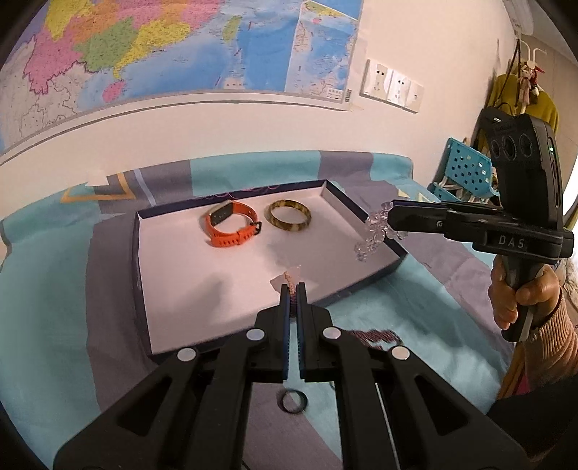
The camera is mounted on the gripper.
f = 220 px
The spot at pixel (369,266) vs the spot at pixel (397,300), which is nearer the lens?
spot at pixel (397,300)
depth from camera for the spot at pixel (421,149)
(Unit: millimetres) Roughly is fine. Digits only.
630
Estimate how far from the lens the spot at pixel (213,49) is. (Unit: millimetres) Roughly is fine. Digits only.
224
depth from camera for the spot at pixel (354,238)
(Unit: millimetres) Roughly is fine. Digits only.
311
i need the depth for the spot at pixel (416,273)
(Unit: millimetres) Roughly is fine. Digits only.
275
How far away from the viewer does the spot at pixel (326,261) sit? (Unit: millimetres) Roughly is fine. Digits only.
266
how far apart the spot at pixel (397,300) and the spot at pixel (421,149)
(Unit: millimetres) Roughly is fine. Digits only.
627
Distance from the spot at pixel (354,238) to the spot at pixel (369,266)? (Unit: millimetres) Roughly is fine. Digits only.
54
